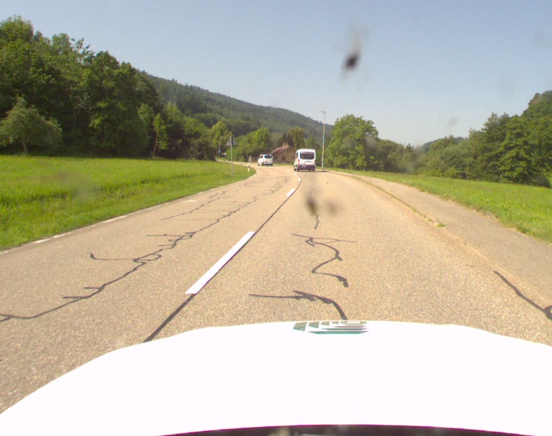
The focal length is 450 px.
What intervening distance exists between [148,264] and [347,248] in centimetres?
298

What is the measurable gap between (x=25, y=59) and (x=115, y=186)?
53.0m

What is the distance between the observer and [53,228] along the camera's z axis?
980 cm

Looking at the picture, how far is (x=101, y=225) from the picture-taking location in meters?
10.7

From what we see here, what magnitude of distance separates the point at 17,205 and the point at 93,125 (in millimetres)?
53383

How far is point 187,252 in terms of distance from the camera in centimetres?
735

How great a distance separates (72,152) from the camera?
6188 centimetres

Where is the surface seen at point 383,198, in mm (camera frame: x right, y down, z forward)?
(3805, -689, 15521)

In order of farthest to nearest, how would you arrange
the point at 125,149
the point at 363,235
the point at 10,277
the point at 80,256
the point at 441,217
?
the point at 125,149
the point at 441,217
the point at 363,235
the point at 80,256
the point at 10,277

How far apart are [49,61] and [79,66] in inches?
138

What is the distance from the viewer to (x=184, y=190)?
1902 centimetres

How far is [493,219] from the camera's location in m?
9.94

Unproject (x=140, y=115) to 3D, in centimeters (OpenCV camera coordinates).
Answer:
(-2081, -1601, 7180)

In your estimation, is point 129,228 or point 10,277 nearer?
point 10,277

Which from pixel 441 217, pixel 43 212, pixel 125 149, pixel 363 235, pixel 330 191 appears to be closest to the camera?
pixel 363 235

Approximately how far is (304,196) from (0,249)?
33.8 feet

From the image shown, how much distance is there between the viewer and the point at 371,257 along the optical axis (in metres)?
6.69

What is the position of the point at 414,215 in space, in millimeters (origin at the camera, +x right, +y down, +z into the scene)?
(3423, -57, 10830)

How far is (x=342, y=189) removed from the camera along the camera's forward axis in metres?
20.2

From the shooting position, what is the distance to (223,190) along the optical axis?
20.1 meters

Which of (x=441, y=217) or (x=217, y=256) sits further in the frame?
(x=441, y=217)

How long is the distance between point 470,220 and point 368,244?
3546 mm
